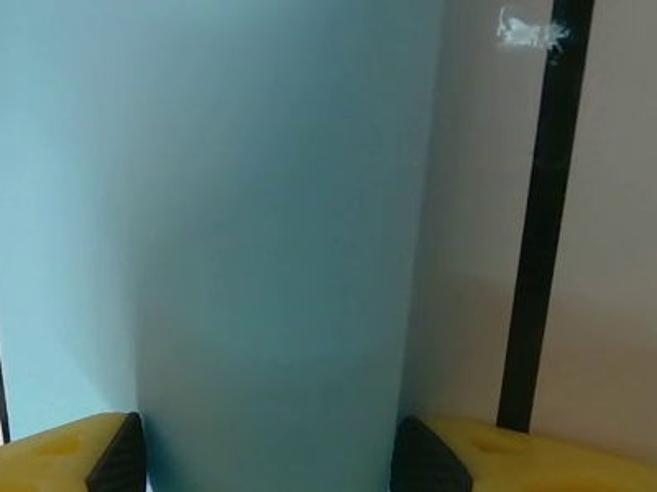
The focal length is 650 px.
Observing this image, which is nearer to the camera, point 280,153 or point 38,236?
point 280,153

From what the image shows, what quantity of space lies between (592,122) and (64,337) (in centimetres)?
8.4

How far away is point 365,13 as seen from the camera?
0.069 m

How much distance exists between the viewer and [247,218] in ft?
0.260

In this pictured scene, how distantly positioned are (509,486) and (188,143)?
2.08 inches

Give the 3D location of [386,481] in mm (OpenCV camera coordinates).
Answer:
(8, 34, 97)

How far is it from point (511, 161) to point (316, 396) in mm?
38

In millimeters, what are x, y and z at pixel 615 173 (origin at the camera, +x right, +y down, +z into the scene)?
(31, -8, 72)

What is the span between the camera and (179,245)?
84 mm

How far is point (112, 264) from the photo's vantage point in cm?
9.2

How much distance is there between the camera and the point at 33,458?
7.4cm

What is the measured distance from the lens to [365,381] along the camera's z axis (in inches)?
3.38

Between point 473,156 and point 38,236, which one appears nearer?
point 473,156

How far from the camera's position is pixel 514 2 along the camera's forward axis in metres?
0.070

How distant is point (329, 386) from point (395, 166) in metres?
0.030

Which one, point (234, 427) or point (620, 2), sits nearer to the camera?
point (620, 2)

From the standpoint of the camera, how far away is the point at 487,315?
8.4 centimetres

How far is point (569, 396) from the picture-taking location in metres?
0.083

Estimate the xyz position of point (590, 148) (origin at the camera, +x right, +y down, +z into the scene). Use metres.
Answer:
(0.028, -0.011, 0.072)

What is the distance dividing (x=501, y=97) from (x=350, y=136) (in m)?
0.017

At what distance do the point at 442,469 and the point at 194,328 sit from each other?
36 millimetres
